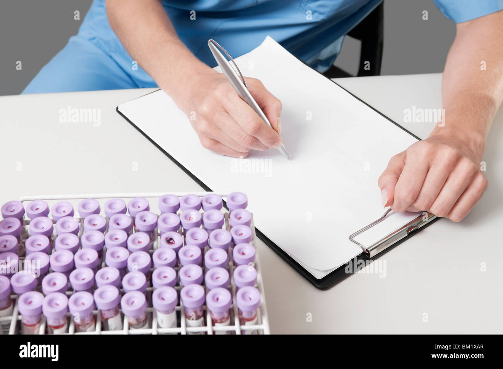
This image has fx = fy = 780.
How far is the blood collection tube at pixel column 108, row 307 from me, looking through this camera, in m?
0.556
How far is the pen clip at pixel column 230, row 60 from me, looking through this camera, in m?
0.806
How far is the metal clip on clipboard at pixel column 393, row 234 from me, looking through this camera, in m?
0.687
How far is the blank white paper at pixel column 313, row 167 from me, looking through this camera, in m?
0.750
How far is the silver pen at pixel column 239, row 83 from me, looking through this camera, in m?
0.741
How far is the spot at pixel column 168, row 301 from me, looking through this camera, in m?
0.557
